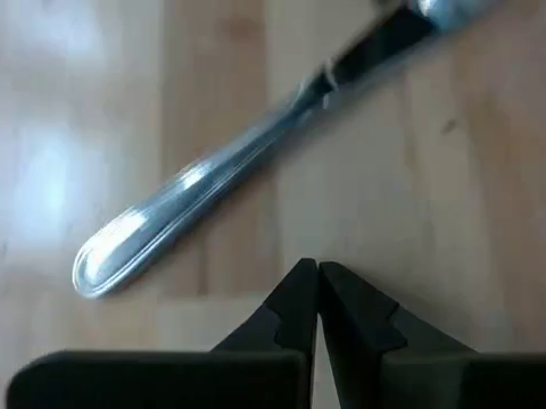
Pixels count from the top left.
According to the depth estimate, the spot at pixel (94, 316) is one hundred twenty-nine millimetres from the camera.
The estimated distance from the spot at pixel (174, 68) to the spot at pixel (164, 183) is forty-seven millimetres.
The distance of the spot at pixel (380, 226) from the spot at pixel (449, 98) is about fifty-three millimetres.
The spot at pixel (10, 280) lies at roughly one hundred thirty-seven millimetres from the camera.
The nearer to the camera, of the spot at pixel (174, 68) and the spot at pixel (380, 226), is the spot at pixel (380, 226).
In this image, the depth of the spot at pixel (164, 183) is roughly one hundred thirty-five millimetres.
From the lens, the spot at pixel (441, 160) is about one hundred twenty-seven millimetres away.
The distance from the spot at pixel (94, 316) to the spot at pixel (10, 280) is thirty-seven millimetres.
